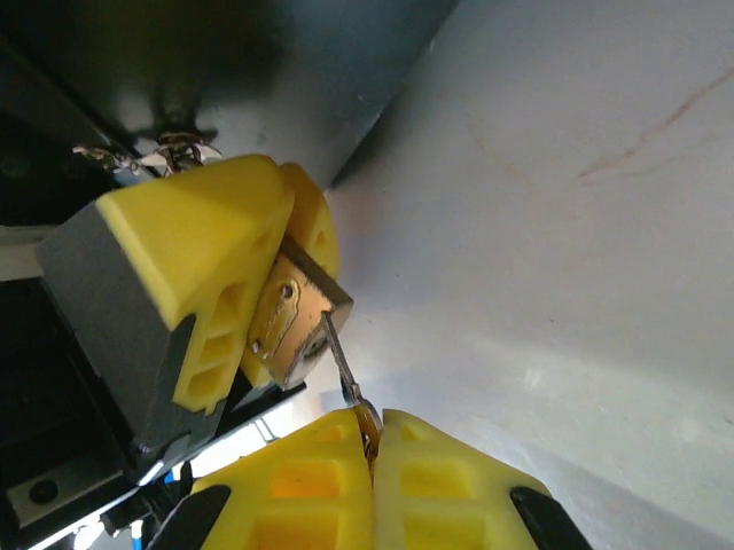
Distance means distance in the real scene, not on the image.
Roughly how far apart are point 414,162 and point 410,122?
0.015 metres

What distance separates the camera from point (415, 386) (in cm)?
19.1

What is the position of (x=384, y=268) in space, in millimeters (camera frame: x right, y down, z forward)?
(10, -2, 202)

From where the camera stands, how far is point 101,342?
10.3 centimetres

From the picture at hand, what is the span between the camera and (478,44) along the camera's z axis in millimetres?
127

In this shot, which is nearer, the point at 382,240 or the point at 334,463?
the point at 334,463

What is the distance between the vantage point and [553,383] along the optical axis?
0.391ft

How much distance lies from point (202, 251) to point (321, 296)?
2.8cm

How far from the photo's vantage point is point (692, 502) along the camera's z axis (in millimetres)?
89

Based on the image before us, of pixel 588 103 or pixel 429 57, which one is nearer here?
pixel 588 103

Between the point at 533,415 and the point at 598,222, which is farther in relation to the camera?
the point at 533,415

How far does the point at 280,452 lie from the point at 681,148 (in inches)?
3.53

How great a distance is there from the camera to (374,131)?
0.194m

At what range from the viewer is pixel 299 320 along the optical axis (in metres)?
0.106

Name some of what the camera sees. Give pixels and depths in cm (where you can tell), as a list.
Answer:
- brass padlock (287, 321): 10.7 cm
- thin silver key (341, 361)

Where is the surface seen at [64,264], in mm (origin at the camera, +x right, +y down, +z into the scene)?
(-71, -2, 106)

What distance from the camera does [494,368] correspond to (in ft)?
0.462

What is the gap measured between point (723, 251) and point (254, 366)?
0.353ft
